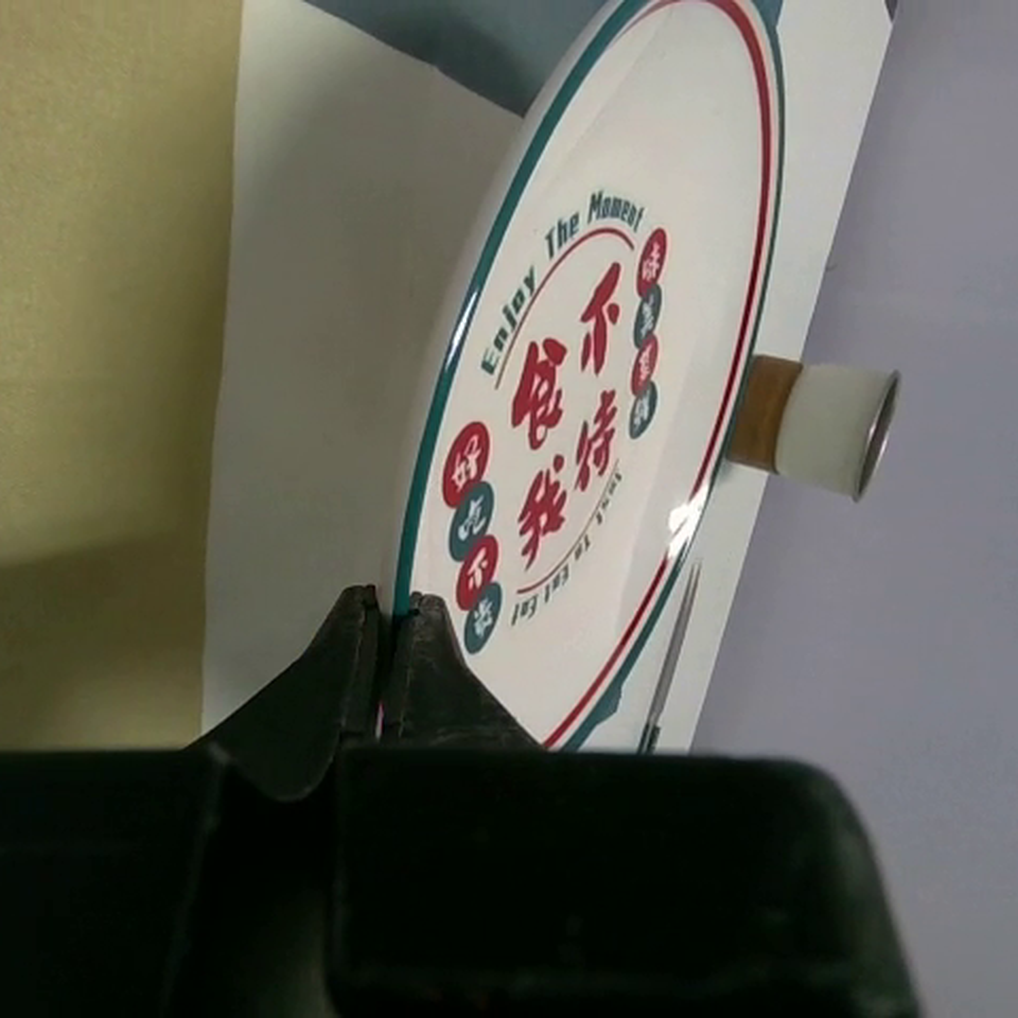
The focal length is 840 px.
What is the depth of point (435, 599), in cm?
13.9
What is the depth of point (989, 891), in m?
0.655
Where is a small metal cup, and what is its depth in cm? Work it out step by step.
Pixel: (813, 423)
Edge pixels: (798, 480), (827, 365)
Size in the image = √((827 − 798)² + (480 − 365)²) = 119 px
True size ≈ 6.7 cm
Distance = focal length × true size ÷ size in the image = 840 × 6.7 ÷ 119 = 47.3 cm
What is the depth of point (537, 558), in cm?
22.6
